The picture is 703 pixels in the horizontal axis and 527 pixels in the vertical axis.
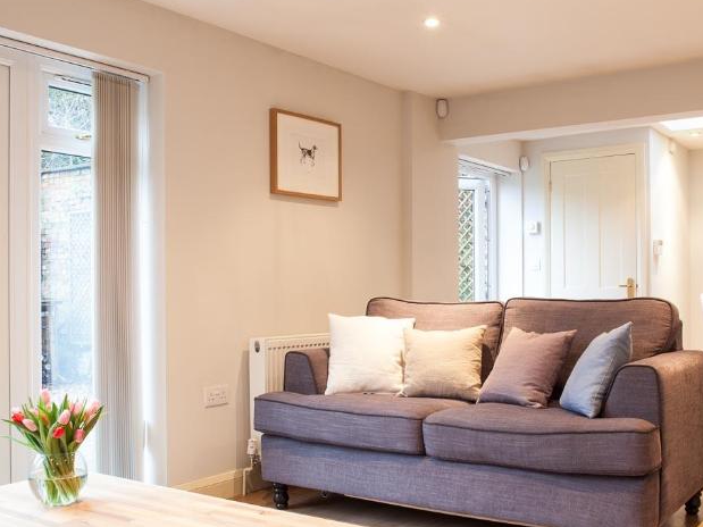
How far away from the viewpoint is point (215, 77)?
4035 millimetres

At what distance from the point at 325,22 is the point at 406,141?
4.76 ft

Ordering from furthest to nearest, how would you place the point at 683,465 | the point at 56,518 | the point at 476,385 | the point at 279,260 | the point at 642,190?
the point at 642,190, the point at 279,260, the point at 476,385, the point at 683,465, the point at 56,518

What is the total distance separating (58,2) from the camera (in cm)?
339

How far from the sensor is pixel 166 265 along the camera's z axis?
12.2 feet

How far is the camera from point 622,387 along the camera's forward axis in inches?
113

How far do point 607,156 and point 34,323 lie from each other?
4.75m

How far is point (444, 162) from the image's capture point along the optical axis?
561 centimetres

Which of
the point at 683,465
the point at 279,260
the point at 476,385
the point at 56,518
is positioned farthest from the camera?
the point at 279,260

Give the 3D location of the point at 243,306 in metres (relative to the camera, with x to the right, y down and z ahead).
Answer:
(-0.56, 0.22, 4.12)

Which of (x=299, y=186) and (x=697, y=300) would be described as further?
(x=697, y=300)

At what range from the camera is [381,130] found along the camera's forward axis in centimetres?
512

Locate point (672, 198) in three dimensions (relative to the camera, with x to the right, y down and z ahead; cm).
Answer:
(281, -57, 674)

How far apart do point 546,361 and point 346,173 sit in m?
1.98

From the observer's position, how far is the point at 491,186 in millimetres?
6902

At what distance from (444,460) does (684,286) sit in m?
4.91

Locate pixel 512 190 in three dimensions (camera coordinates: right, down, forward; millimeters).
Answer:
(1427, -645, 6901)

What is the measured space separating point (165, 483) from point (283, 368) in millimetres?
805

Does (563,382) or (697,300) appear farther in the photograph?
(697,300)

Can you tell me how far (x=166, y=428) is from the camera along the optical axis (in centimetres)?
370

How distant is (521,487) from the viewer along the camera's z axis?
2886 mm

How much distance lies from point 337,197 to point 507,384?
1817 mm
